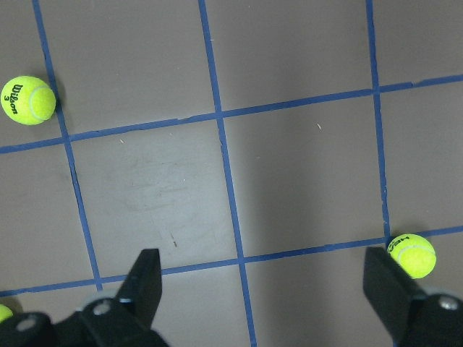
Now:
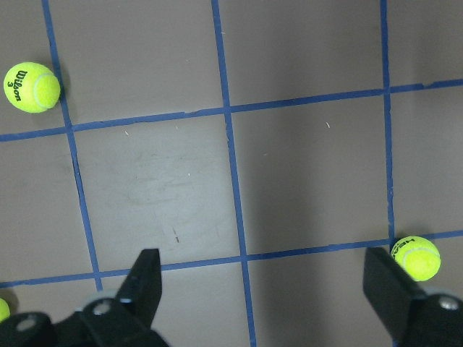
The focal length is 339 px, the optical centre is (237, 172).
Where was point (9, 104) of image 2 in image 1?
[6, 117]
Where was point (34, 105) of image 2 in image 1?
[31, 117]
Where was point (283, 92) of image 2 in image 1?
[274, 95]
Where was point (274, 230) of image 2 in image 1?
[270, 232]
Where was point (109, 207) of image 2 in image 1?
[107, 214]
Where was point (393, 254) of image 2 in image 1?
[389, 252]
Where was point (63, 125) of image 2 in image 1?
[60, 135]
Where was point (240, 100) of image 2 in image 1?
[231, 105]
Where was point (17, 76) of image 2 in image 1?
[13, 90]
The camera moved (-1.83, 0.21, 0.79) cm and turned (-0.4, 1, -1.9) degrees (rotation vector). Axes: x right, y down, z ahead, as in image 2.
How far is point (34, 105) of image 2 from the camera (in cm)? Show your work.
In image 1: (31, 117)
Lens distortion: small
With the camera's turn undone = (31, 117) rotated by (0.4, -1, 1.9) degrees = (25, 107)
Shift in x = 25 - 34 = -9 px, too small to triangulate
Depth by eye ≈ 45.3 cm
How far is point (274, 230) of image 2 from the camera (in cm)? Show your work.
In image 1: (270, 232)
Lens distortion: small
With the camera's turn undone = (270, 232) rotated by (0.4, -1, 1.9) degrees = (262, 230)
Shift in x = 262 - 274 = -12 px
Pixels from centre = 262 - 237 = 25 px
Depth = (focal length · move right - pixels from centre · move ahead) / shift = (339 · (-1.83) - 25 · 0.79) / (-12) = (-620.37 - 19.75) / (-12) = -640.12 / (-12) = 53.3 cm
